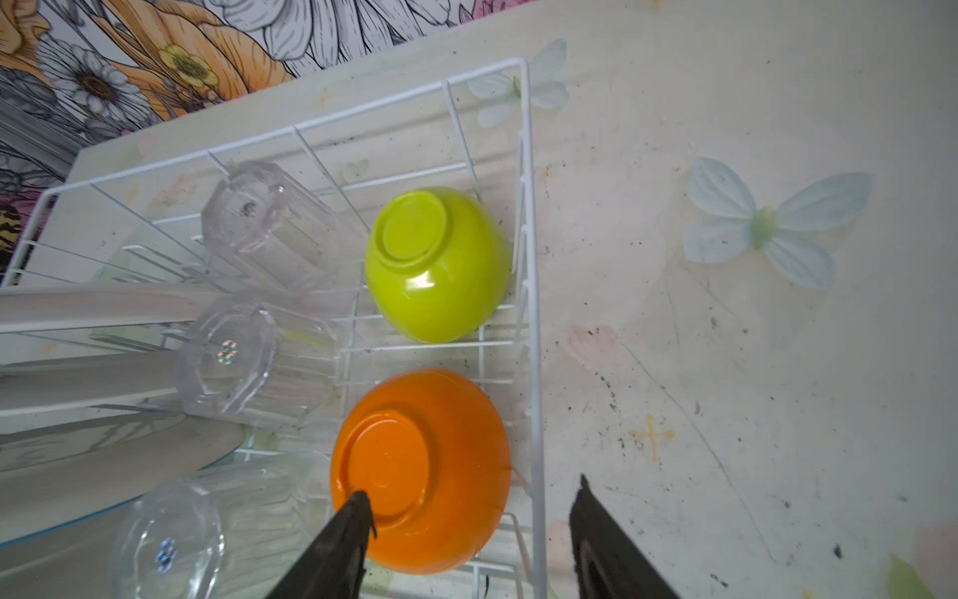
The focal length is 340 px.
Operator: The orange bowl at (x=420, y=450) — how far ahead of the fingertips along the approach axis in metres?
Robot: 0.064 metres
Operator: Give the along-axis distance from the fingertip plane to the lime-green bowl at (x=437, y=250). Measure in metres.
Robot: 0.139 metres
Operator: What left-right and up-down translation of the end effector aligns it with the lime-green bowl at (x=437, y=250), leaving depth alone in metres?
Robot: Left by 0.017 metres / up by 0.029 metres
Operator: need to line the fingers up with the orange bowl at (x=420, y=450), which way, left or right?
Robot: Left
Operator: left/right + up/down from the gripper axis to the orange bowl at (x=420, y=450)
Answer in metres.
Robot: Left by 0.023 metres / down by 0.047 metres
